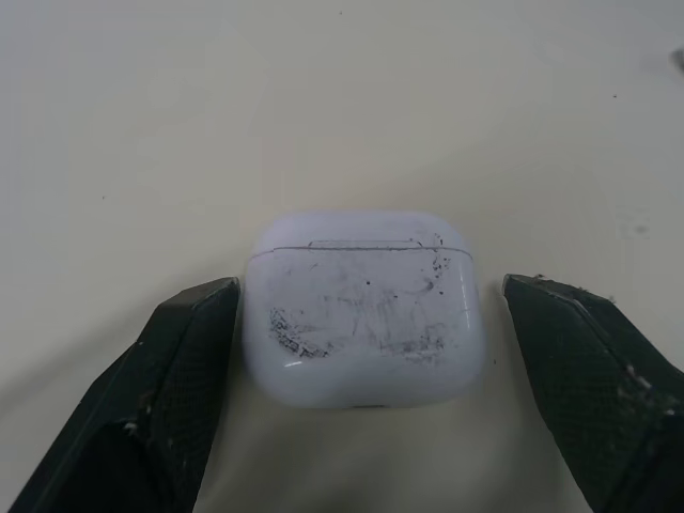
The distance of pixel column 457, row 431 from the earbud case at column 364, row 310 is about 34 mm.
The distance between the camera and the earbud case at column 364, row 310 comes out to 86 mm.
The segment joining pixel column 208, row 467 and pixel column 353, row 351 has a length of 38 mm.
The camera sees pixel column 269, row 343 at a depth of 85 mm.
